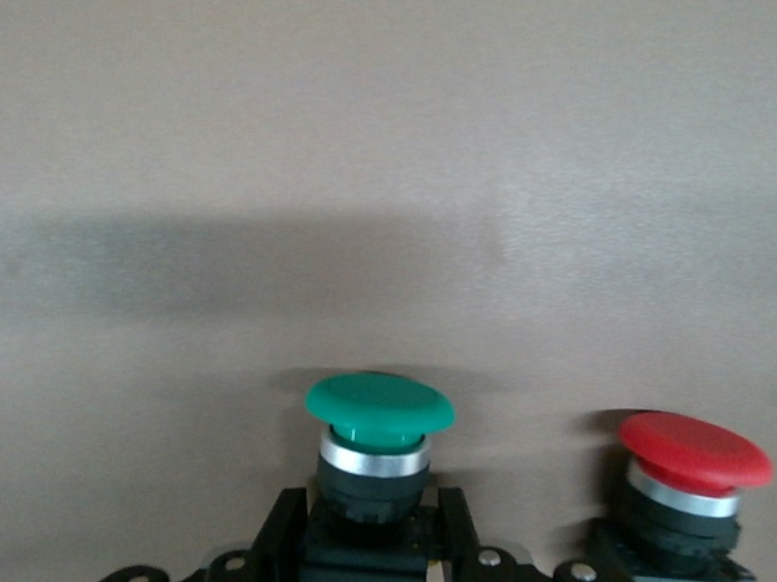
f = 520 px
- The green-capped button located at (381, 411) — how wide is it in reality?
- 3.6 centimetres
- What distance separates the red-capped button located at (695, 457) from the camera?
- 13.4 centimetres
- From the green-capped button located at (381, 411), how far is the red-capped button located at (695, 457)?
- 8.2 centimetres
